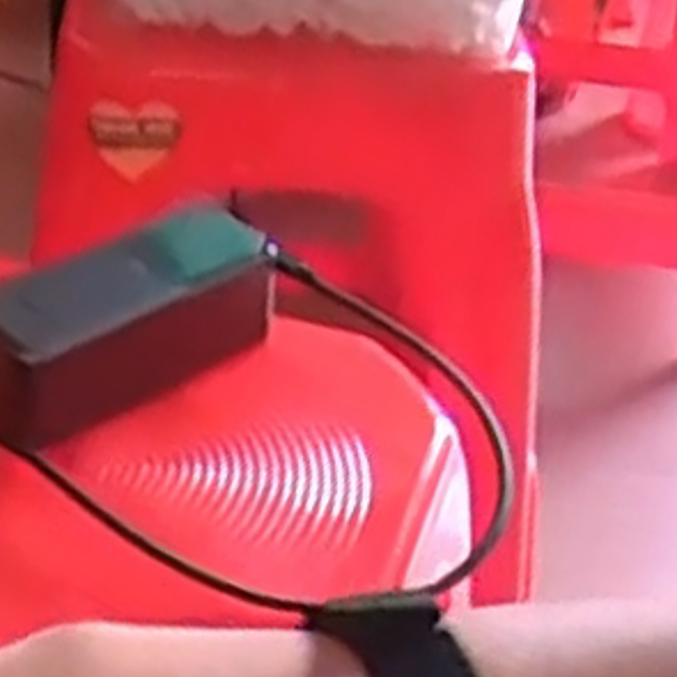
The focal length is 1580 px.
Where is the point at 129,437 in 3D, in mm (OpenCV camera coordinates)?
(-85, 40, 641)

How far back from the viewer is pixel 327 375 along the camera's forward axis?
2.302 feet

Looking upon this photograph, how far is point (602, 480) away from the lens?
1527 mm

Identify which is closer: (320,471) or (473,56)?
(320,471)

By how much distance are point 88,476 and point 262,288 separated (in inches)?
4.45

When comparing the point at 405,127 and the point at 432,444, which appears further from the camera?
the point at 405,127

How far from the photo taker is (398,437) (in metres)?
0.692

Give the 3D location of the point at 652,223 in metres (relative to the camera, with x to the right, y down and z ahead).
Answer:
(0.299, -0.109, 1.501)

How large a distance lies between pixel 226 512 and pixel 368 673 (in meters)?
0.336

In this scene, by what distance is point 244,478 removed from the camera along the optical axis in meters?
0.659

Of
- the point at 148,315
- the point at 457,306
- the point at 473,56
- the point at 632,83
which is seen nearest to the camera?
the point at 148,315

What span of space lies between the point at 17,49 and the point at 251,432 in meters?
1.306

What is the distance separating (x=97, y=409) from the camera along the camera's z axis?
0.649 m

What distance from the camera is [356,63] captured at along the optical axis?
93.9 cm

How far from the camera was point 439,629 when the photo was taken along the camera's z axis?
1.045 feet

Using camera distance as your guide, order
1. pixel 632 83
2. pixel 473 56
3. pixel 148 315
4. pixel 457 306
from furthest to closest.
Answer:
pixel 632 83 > pixel 457 306 > pixel 473 56 > pixel 148 315

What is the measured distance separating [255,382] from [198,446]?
0.160 feet

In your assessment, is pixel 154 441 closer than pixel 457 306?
Yes

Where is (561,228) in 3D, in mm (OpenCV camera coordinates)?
(207, -103, 1469)

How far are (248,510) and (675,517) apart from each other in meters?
0.965

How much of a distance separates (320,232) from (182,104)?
14.0cm

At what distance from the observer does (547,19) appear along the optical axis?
2018mm

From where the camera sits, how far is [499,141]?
1000 millimetres
